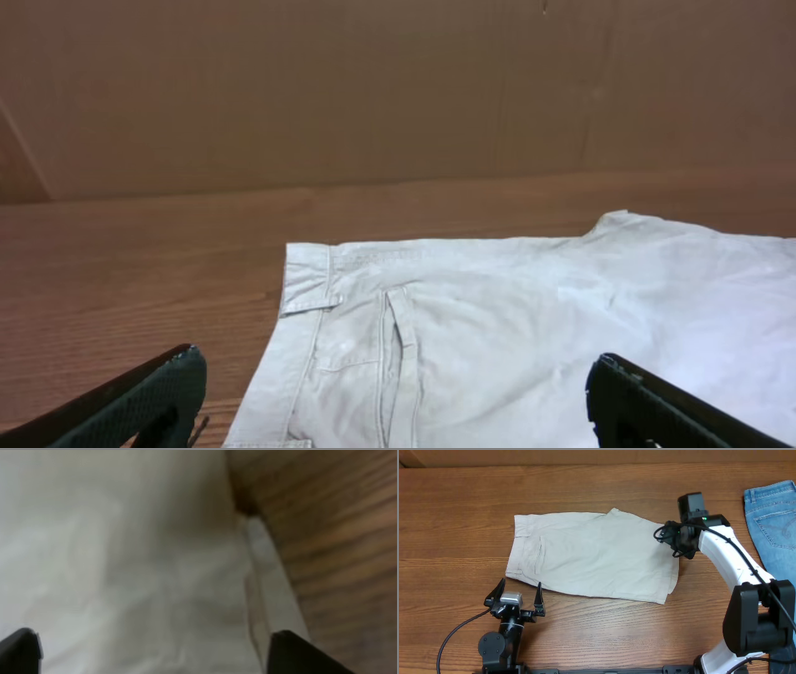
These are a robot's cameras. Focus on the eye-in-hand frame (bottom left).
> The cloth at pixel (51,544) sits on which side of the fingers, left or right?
left
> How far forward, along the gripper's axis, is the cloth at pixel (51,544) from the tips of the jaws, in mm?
~83 mm
